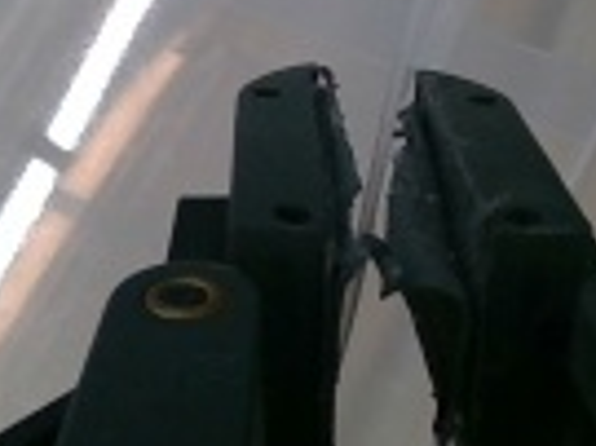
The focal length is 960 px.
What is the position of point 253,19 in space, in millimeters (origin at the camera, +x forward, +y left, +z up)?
(287, 13, 62)

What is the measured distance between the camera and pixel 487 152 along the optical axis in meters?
0.093

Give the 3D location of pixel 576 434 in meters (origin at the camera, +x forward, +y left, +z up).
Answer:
(0.081, -0.023, -0.017)

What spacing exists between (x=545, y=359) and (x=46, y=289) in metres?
0.210

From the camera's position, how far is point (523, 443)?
8.5cm

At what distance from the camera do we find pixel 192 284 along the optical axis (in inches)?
3.02

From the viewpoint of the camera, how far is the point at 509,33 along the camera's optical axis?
11.28 inches

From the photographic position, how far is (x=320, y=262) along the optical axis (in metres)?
0.083

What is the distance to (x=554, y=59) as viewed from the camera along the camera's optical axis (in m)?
0.282

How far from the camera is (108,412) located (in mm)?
63

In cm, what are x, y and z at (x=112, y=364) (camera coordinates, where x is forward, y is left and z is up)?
(6.8, 1.3, -1.0)

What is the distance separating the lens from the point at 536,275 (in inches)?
3.17

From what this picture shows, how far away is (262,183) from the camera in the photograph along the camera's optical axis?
0.089 metres
